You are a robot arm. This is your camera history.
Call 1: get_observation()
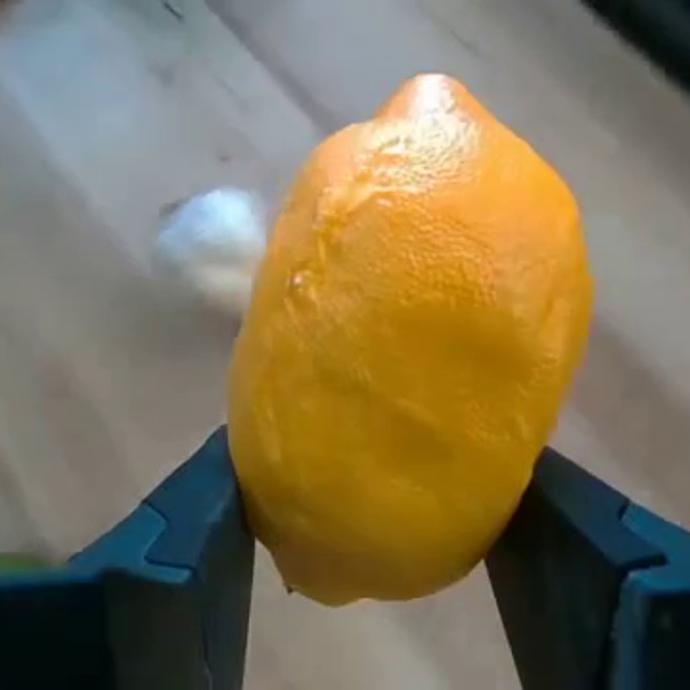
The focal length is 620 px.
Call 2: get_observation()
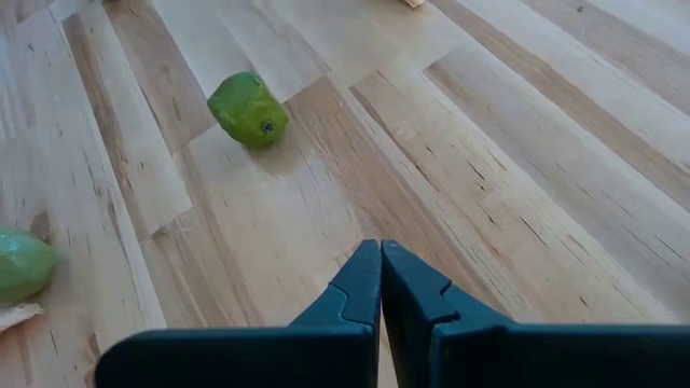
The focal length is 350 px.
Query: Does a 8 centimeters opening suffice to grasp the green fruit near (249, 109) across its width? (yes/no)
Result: yes
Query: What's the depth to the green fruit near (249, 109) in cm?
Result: 20.7 centimeters
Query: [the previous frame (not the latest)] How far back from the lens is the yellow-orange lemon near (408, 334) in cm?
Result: 7.3 centimeters
